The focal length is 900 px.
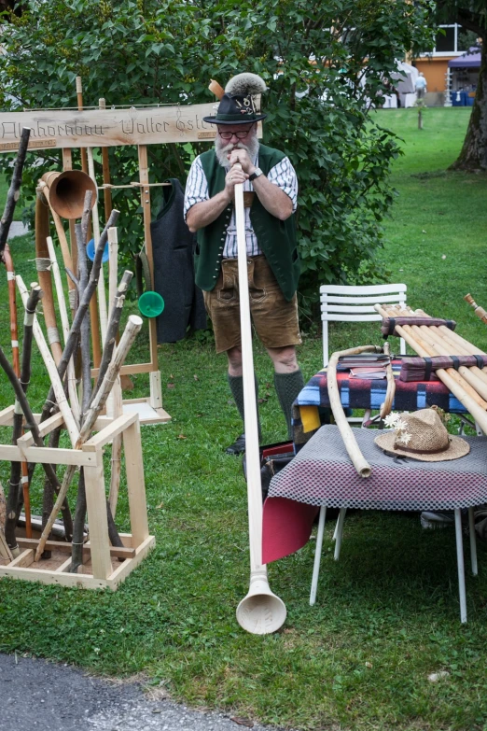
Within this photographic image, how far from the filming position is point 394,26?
7.07 metres

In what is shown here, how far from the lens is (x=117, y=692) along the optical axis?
3027 mm

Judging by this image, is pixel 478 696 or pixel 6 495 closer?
pixel 478 696

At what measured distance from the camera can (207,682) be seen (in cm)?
304

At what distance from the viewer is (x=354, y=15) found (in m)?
6.98

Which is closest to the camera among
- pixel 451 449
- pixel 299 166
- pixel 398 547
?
pixel 451 449

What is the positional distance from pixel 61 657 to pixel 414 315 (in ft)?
7.30

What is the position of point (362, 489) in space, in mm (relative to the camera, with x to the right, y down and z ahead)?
(418, 436, 3146)

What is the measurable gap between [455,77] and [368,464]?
5446 cm

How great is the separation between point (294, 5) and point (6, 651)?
16.4 ft

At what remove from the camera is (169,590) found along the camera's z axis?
12.0ft

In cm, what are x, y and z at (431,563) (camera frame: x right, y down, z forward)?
(80, 84, 380)

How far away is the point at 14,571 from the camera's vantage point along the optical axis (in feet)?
12.3

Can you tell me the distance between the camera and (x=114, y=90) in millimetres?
6633

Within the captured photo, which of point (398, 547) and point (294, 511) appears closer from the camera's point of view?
point (294, 511)

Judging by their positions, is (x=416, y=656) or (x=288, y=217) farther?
(x=288, y=217)

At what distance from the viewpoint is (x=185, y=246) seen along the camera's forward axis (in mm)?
5902

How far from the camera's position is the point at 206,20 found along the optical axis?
20.8ft

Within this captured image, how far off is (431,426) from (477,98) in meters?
15.6

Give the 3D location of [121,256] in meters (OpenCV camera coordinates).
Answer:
(-1.03, -0.92, 7.59)

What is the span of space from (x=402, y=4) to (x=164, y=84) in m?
2.03

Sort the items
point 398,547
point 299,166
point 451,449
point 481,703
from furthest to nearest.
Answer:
point 299,166, point 398,547, point 451,449, point 481,703

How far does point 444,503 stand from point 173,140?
127 inches
